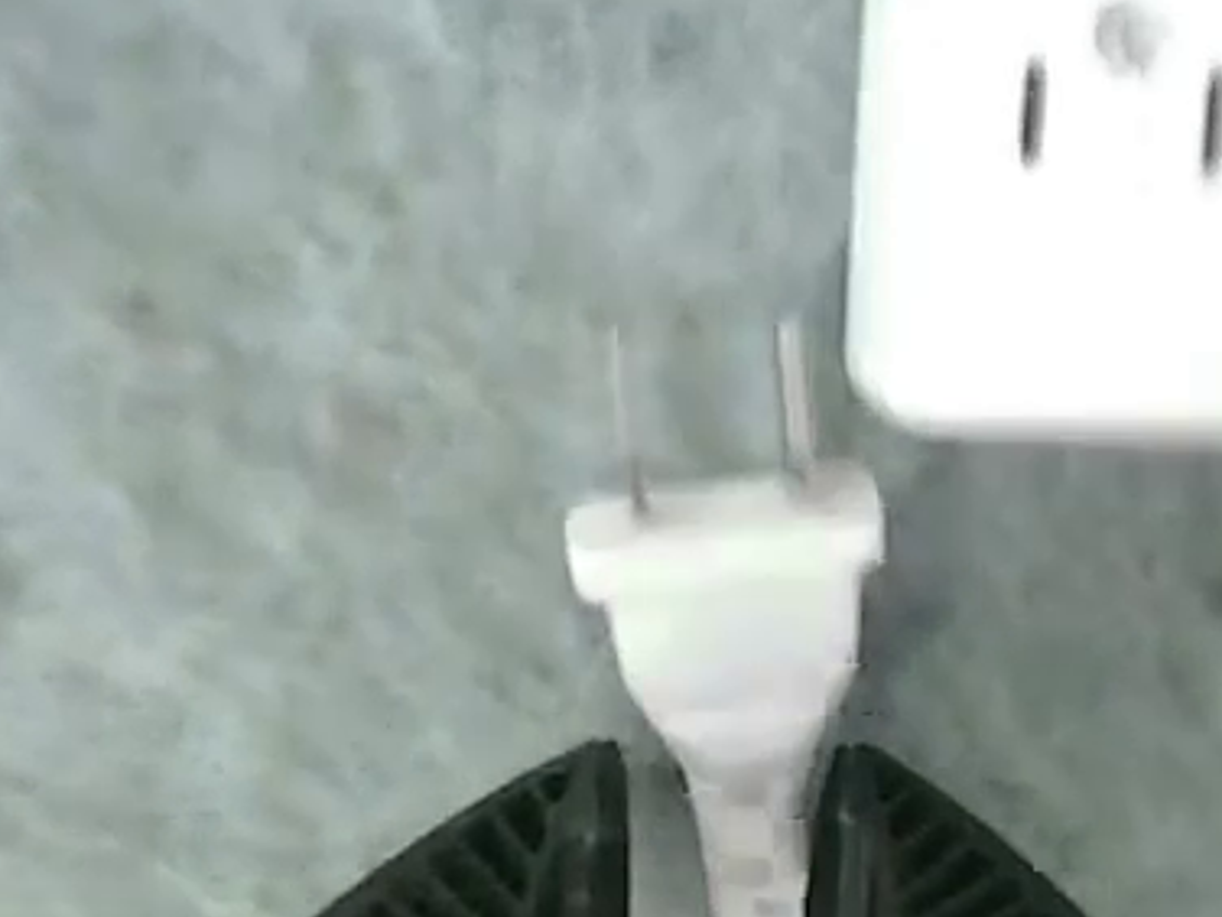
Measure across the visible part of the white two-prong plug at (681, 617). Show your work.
Physical size ≈ 2.1 cm
Edge pixels: (584, 597), (855, 655)
Size in the image = √((855 − 584)² + (655 − 597)²) = 277 px
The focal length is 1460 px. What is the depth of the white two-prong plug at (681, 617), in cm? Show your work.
Distance = focal length × physical size / size in the image = 1460 × 2.1 / 277 = 11.1 cm
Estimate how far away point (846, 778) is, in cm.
12.0
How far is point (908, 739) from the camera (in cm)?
13.0
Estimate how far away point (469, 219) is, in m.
0.12
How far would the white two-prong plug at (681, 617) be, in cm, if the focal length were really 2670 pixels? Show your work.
Distance = focal length × physical size / size in the image = 2670 × 2.1 / 277 = 20.2 cm
